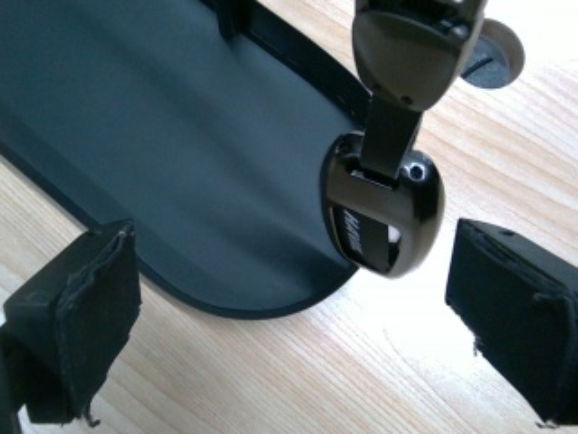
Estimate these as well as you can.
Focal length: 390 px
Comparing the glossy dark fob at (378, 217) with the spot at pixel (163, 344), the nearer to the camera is the glossy dark fob at (378, 217).
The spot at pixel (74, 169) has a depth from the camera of 0.23 metres.
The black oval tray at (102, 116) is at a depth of 0.23 metres.
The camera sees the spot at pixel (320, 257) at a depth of 0.23 metres.
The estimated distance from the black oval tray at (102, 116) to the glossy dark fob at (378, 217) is 0.18 metres.
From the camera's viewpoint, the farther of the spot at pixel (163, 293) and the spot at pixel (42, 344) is the spot at pixel (163, 293).
